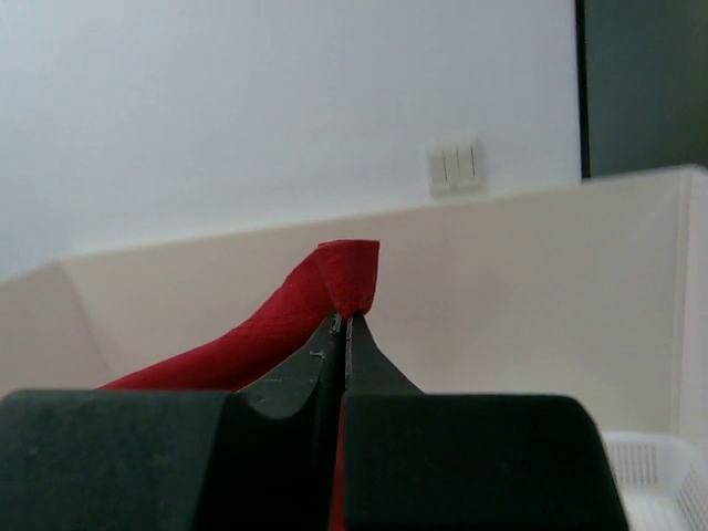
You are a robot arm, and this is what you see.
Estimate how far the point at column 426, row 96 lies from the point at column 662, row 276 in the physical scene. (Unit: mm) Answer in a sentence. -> The actual distance between the point at column 662, row 276 and the point at column 426, row 96 is close to 462 millimeters.
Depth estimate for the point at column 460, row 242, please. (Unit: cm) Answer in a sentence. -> Looking through the camera, the point at column 460, row 242 is about 72.5 centimeters away.
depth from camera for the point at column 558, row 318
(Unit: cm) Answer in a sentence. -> Seen from the camera, the point at column 558, row 318 lies at a depth of 73.0 centimeters.
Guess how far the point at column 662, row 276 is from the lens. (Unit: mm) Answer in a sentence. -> Measured from the camera, the point at column 662, row 276 is 668 millimeters away.
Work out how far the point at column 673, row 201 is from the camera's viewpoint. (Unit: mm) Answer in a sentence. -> The point at column 673, row 201 appears at a camera distance of 630 millimeters.
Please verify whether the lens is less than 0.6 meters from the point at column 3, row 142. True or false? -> False.
